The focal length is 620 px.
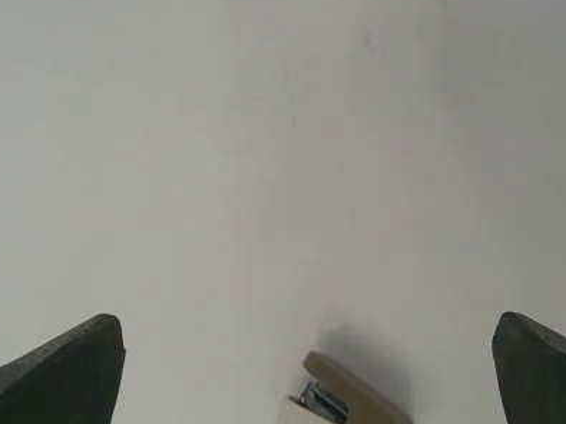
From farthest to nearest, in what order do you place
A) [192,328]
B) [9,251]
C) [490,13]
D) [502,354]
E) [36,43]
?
[36,43]
[9,251]
[192,328]
[490,13]
[502,354]

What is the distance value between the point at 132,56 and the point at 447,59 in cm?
24.6

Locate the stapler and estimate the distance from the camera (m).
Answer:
(347, 408), 0.286 m

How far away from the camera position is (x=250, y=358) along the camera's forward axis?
0.34 metres

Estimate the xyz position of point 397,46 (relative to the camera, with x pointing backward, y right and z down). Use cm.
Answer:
(-36.0, 6.7, -9.5)

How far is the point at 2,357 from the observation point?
0.45 meters

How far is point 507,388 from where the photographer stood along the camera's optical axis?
5.28 inches

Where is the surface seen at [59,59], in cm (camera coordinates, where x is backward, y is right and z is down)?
(-52.0, -18.1, -12.3)

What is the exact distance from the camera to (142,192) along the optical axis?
42.6cm

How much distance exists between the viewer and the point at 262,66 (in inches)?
16.01

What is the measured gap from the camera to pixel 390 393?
0.30 metres

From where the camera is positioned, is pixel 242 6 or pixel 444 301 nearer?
pixel 444 301

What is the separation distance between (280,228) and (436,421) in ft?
0.46

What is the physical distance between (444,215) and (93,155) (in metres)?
0.27

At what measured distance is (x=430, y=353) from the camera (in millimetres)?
295

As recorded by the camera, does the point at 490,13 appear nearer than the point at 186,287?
Yes

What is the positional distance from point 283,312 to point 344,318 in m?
0.04

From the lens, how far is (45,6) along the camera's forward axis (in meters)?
0.56
